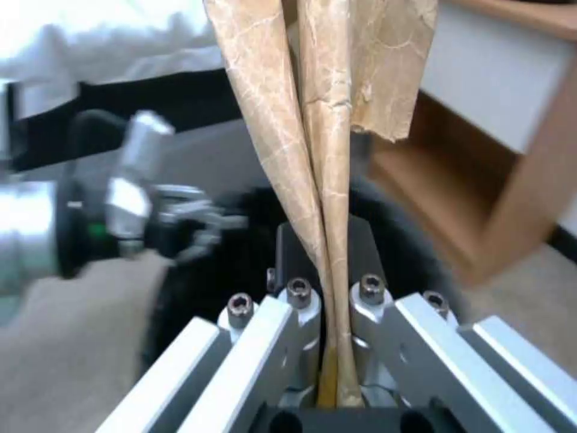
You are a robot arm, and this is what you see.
Need the farther of the point at x=3, y=239 and the point at x=234, y=267 from the camera.
The point at x=234, y=267.
Which has more distance from the camera: the point at x=99, y=248 or the point at x=22, y=78?
The point at x=22, y=78.
What is the depth value of the point at x=90, y=367? Roughly is fine. Don't use digits.
Twenty-three inches.
